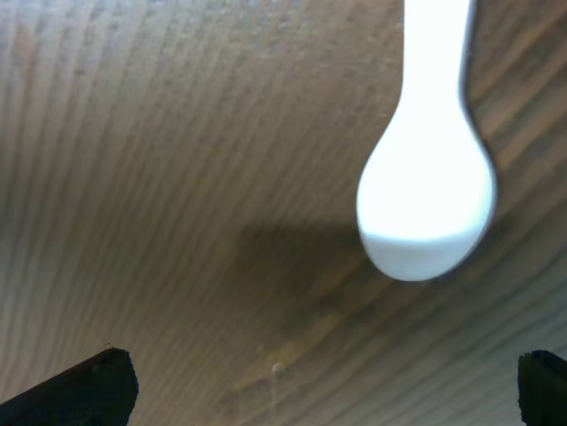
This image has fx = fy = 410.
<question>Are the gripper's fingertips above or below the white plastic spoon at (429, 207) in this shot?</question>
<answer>Below.</answer>
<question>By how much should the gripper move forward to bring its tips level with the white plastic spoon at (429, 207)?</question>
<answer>About 0.033m.</answer>
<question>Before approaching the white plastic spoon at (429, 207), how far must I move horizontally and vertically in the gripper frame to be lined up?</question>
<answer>0.031m to the right / 0.028m up.</answer>
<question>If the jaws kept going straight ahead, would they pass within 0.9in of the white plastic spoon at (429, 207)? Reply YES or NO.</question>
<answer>NO.</answer>
